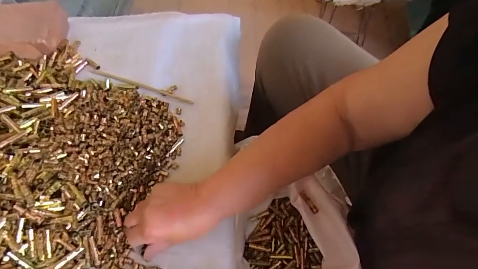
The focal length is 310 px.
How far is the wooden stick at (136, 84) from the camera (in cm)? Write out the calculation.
Endpoints: (89, 69), (193, 102)
Real size: about 20.4 cm
Apparent size = sqrt((193 - 89)^2 + (102 - 69)^2) = 109 px
Depth = focal length * real size / apparent size = 310 * 20.4 / 109 = 58.0 cm
